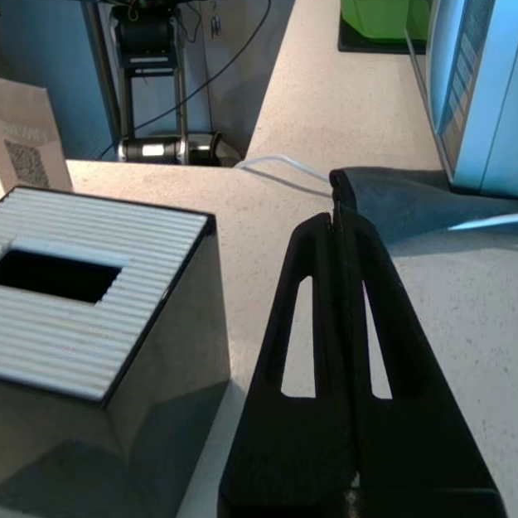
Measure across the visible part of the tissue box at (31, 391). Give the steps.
True size ≈ 18.6 cm
Edge pixels: (14, 509), (60, 193)
Size in pixels = √((60 − 14)² + (509 − 193)²) = 319 px
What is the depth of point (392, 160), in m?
0.628
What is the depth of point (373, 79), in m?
0.794
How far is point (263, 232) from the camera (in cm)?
52.6
